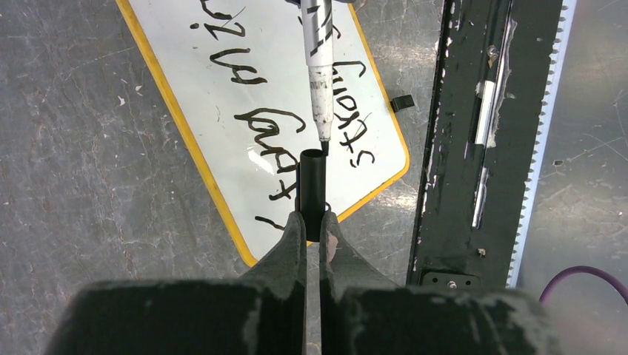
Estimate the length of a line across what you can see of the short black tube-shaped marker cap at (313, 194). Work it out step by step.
Physical size ≈ 1.1 cm
Edge pixels: (298, 194), (324, 195)
Size in the image = √((324 - 298)² + (195 - 194)²) = 26 px
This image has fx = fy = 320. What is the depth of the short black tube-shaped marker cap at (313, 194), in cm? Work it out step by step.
Depth = focal length × physical size / size in the image = 320 × 1.1 / 26 = 13.5 cm
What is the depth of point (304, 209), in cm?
13.4
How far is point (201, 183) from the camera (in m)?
0.378
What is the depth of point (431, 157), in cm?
36.7
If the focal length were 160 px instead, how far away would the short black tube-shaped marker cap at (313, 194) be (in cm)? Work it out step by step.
Depth = focal length × physical size / size in the image = 160 × 1.1 / 26 = 6.8 cm
